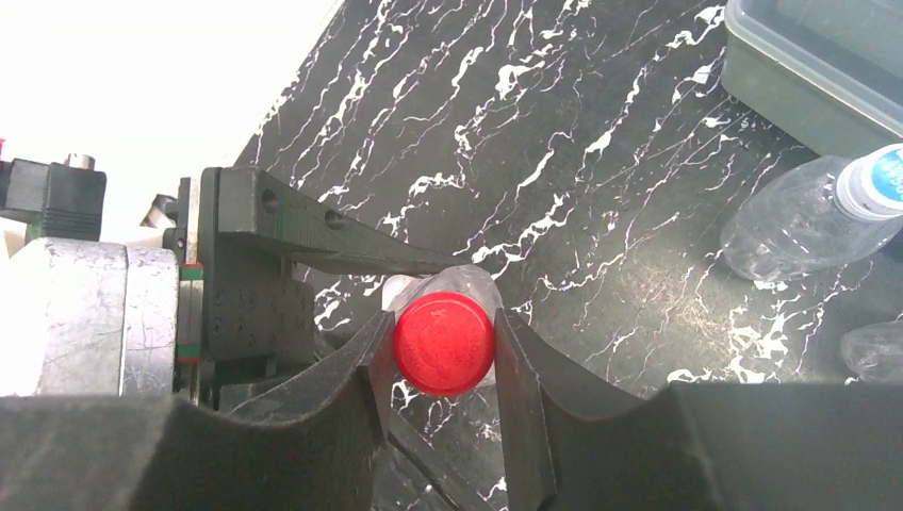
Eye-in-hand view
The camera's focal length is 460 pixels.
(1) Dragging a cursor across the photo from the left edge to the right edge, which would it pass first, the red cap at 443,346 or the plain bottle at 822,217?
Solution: The red cap.
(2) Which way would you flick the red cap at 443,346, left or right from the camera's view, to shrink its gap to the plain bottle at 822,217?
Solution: Right.
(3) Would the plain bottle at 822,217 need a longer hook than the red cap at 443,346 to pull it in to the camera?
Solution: Yes.
